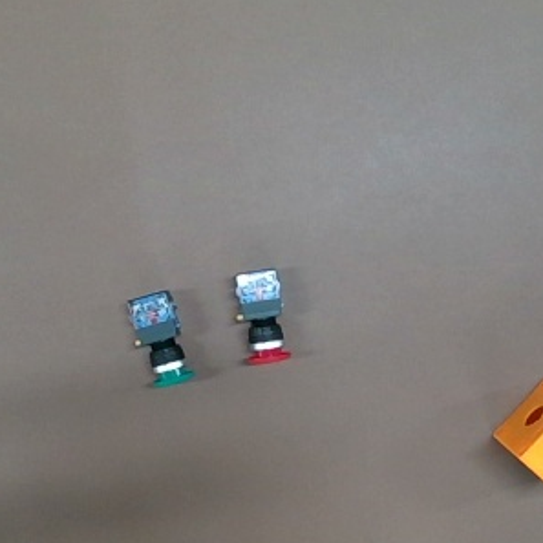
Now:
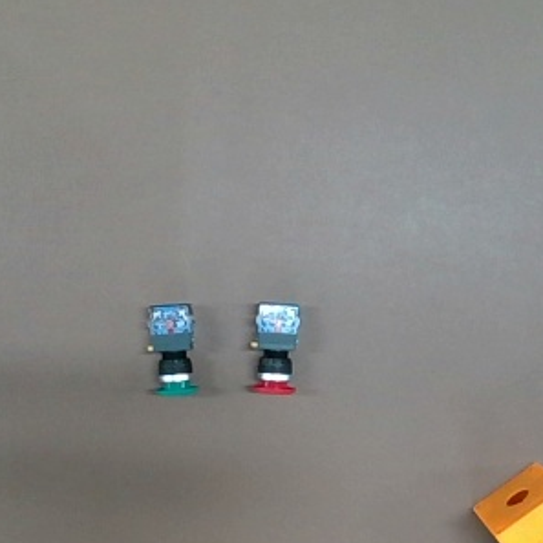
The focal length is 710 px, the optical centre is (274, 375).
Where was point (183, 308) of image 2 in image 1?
[162, 295]
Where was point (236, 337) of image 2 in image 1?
[221, 313]
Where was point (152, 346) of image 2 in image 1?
[139, 340]
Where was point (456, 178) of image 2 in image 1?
[408, 106]
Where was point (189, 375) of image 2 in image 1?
[182, 361]
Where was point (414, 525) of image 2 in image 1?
[437, 464]
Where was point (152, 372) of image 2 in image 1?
[145, 365]
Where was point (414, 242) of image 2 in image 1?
[378, 180]
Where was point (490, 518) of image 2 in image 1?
[512, 441]
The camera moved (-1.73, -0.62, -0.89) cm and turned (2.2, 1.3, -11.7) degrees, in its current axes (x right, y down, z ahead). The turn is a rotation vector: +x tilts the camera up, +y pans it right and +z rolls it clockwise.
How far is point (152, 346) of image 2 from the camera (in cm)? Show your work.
Same point in image 1: (139, 340)
Lens distortion: small
With the camera's turn undone = (139, 340) rotated by (-2.2, -1.3, 11.7) degrees = (130, 339)
Parallax in x = 130 - 152 = -22 px
Pixels from centre = 130 - 274 = -144 px
Depth = (focal length * move right - pixels from centre * move ahead) / parallax = (710 * (-1.73) - (-144) * (-0.89)) / (-22) = (-1228.3 - 128.16) / (-22) = -1356.46 / (-22) = 61.7 cm
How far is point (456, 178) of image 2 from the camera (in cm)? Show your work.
Same point in image 1: (408, 106)
Lens distortion: small
With the camera's turn undone = (408, 106) rotated by (-2.2, -1.3, 11.7) degrees = (438, 168)
Parallax in x = 438 - 456 = -18 px
Pixels from centre = 438 - 274 = 164 px
Depth = (focal length * move right - pixels from centre * move ahead) / parallax = (710 * (-1.73) - 164 * (-0.89)) / (-18) = (-1228.3 - (-145.96)) / (-18) = -1082.34 / (-18) = 60.1 cm
